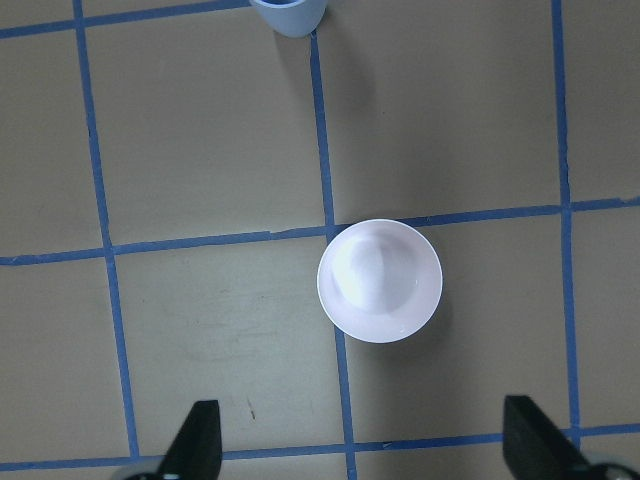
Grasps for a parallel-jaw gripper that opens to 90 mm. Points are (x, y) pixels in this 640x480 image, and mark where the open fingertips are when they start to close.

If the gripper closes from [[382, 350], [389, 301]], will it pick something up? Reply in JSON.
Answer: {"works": true}

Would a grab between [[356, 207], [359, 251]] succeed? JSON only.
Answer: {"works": true}

